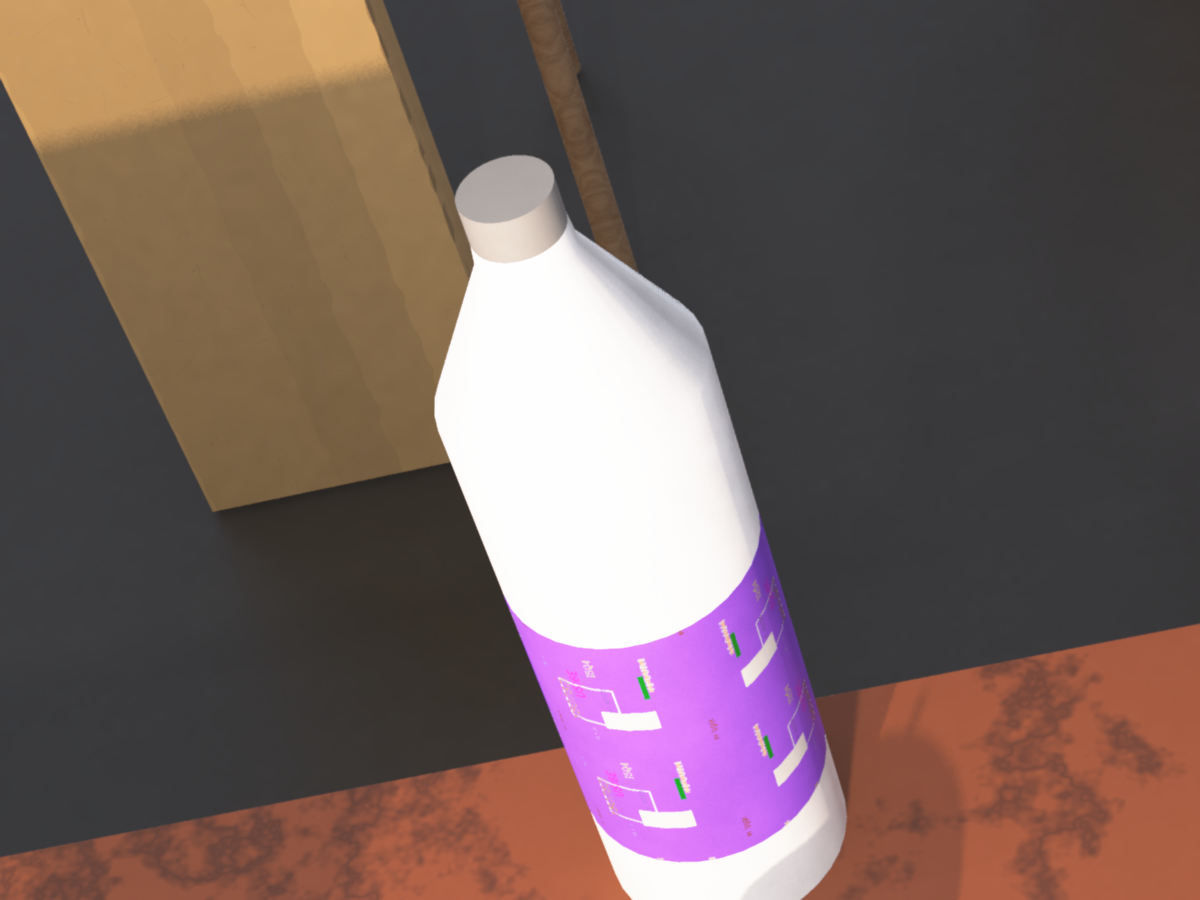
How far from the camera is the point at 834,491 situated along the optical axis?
7.888 ft

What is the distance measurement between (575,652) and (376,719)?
1.436 meters

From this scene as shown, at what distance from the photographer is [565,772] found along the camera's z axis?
1099 mm

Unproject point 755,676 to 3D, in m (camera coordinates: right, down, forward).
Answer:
(0.051, 0.075, 0.957)

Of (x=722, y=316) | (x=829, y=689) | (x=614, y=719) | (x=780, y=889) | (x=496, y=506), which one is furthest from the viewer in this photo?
(x=722, y=316)

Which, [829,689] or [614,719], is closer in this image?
[614,719]

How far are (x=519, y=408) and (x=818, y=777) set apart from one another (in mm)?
218

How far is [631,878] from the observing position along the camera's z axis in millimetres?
1033

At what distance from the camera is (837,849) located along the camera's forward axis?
104.0cm

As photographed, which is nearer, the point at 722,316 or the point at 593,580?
the point at 593,580

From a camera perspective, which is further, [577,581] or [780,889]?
[780,889]

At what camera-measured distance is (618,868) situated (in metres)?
1.040

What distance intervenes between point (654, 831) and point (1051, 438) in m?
1.442

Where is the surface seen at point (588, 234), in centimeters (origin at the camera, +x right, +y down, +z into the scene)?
(-1.1, -20.1, 271.5)

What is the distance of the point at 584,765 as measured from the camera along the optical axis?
99.0cm

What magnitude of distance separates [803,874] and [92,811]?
4.665 feet

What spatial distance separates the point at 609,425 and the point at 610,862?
0.827 ft

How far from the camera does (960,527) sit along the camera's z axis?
234.2 centimetres

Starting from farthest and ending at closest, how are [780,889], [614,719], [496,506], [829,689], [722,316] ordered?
[722,316], [829,689], [780,889], [614,719], [496,506]

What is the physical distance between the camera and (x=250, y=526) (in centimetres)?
254.7

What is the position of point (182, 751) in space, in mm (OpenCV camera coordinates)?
(-341, 247, 2378)

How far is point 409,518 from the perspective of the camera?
2.505 meters

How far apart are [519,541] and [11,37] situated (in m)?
1.412
